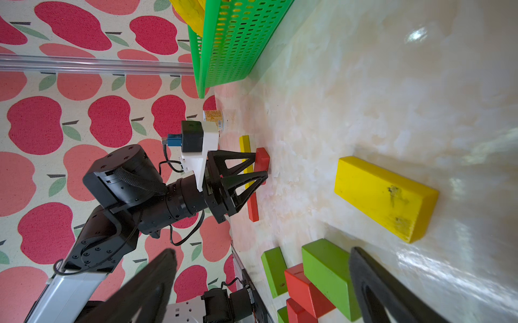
Along its own axes, the gripper should go toward the green block at column 324, row 259 by 0.058 metres to the right and 0.065 metres down.
The in-plane displacement between the gripper axis and the red block at column 303, row 291 amounts to 0.046 metres to the right and 0.124 metres down.
The left-right offset of the yellow block at column 396, row 201 with respect to the end effector is 0.082 metres to the right.
The remaining forward travel before the fingers are even with the yellow block at column 396, row 201 is 0.024 metres.
